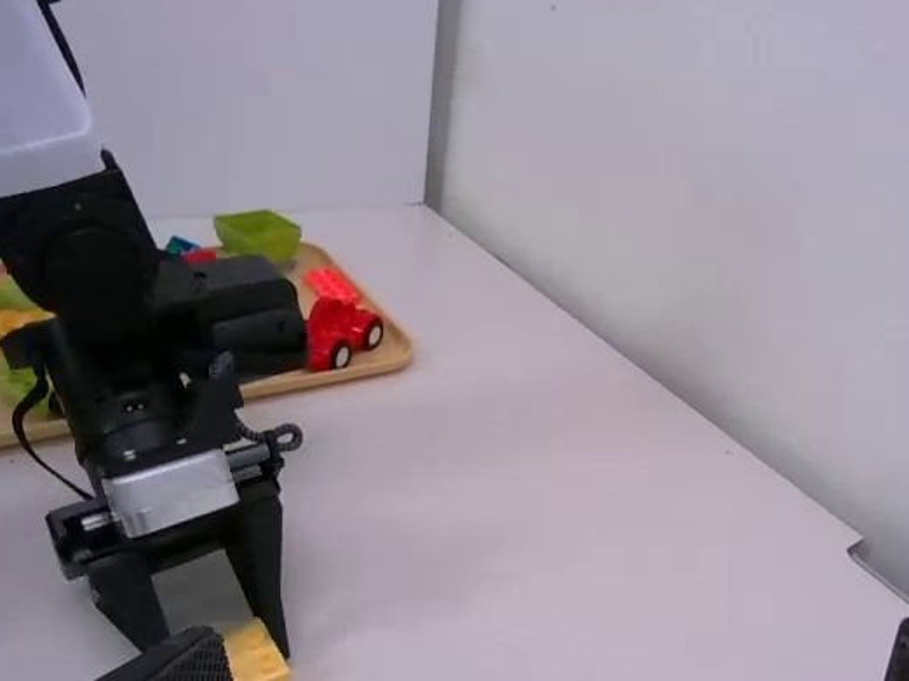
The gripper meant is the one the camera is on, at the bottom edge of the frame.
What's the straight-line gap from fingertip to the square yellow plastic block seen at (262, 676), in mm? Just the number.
280
